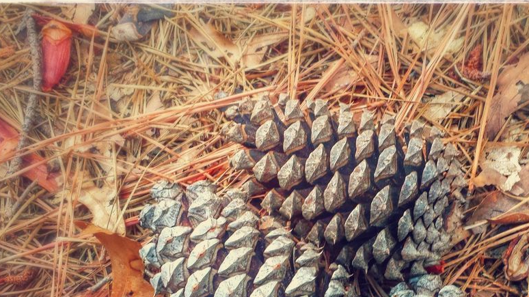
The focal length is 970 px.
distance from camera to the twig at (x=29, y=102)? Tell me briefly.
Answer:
Estimated at 40.6 cm.
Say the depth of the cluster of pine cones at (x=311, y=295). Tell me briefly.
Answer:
37.9 cm or so.
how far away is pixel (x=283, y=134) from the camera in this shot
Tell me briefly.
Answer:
I'd say 38.9 cm.
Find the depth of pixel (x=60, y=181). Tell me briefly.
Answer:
Pixel (x=60, y=181) sits about 41.0 cm away.
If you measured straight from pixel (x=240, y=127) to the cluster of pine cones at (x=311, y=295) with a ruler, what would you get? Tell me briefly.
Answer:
roughly 7.5 cm
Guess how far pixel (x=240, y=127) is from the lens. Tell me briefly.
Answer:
It's roughly 39.2 cm from the lens.
